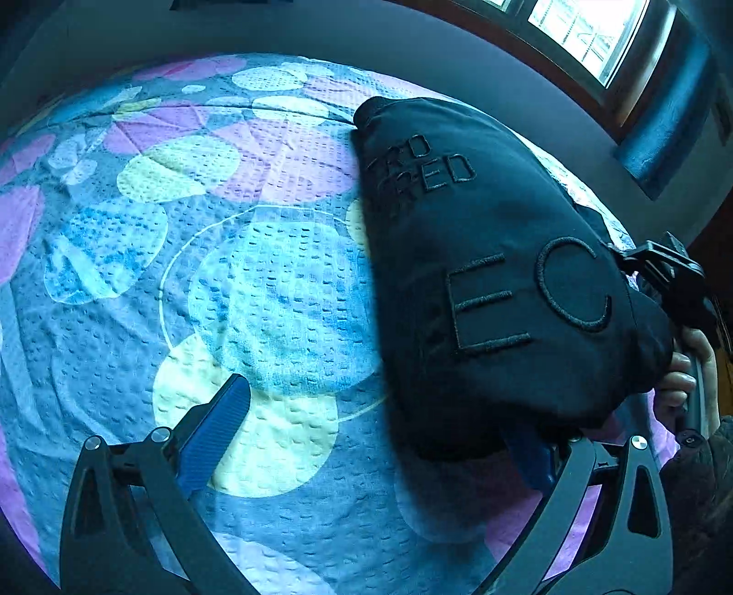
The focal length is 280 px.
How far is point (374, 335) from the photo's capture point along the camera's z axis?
14.2 cm

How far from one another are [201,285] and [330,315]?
0.226 ft

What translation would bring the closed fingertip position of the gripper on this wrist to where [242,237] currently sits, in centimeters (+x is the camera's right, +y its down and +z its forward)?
(-7.1, -7.0, 2.1)

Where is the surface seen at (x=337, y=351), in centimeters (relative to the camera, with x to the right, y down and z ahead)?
(-1.3, 2.6, 13.1)

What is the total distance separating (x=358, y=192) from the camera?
0.685 feet

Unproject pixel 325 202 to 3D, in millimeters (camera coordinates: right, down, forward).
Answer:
(-28, -66, 189)

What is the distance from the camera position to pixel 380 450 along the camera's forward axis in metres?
0.108

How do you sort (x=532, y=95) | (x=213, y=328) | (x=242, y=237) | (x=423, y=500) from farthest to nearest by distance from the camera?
(x=532, y=95) > (x=242, y=237) > (x=213, y=328) > (x=423, y=500)

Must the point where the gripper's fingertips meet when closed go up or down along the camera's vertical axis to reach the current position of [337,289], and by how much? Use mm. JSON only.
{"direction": "up", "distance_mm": 39}

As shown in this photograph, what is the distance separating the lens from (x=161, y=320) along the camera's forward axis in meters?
0.109

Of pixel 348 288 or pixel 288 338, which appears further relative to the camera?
pixel 348 288

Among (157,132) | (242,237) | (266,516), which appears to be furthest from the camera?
(157,132)

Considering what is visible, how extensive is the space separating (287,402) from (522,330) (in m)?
0.095

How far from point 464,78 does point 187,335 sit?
82.6 cm

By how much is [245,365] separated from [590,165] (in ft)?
4.029

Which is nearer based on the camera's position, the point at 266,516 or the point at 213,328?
the point at 266,516

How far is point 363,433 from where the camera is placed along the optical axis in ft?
0.363

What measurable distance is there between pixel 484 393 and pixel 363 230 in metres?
0.134

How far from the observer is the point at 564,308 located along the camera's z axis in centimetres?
8.2

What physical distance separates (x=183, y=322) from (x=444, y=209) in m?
0.136

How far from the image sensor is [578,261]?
3.45 inches

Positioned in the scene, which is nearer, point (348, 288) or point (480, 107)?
point (348, 288)

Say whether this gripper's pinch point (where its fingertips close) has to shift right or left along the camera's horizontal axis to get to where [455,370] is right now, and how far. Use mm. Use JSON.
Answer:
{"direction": "right", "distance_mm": 31}

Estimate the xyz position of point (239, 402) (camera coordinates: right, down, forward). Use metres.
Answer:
(-0.048, 0.040, 0.096)

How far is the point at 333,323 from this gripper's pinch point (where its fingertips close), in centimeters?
2.9

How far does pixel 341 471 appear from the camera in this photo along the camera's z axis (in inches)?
3.87

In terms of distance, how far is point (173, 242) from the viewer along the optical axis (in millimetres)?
134
